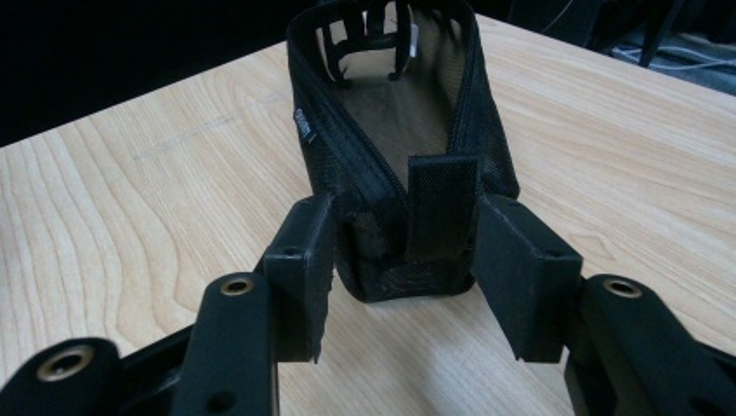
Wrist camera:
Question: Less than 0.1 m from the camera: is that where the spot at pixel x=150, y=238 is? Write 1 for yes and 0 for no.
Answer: 0

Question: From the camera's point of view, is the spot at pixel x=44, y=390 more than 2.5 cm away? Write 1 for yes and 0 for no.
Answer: 1

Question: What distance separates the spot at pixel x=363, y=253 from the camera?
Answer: 13.1 cm, roughly.

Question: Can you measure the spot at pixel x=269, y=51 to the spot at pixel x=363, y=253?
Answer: About 28.2 cm apart.

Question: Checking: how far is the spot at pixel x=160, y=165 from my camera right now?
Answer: I'd say 23.8 cm.

